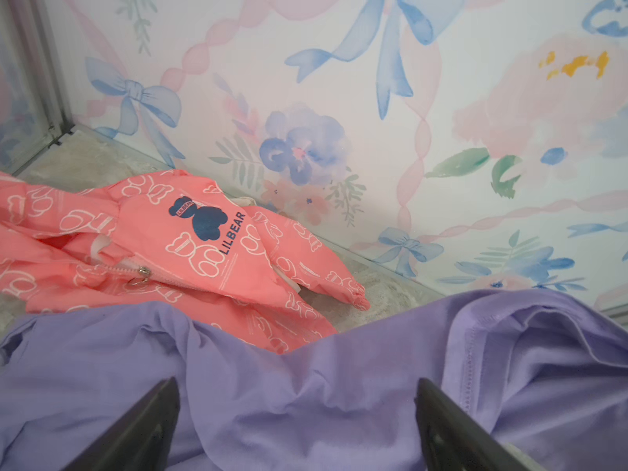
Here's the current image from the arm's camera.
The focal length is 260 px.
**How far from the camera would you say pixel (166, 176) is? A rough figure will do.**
13 inches

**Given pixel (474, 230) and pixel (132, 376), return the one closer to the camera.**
pixel (132, 376)

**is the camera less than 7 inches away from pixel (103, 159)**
no

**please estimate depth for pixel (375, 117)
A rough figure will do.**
16 inches

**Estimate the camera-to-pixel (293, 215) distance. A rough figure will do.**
22 inches

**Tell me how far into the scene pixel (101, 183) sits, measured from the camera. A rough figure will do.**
16 inches

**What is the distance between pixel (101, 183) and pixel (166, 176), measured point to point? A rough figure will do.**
6 inches

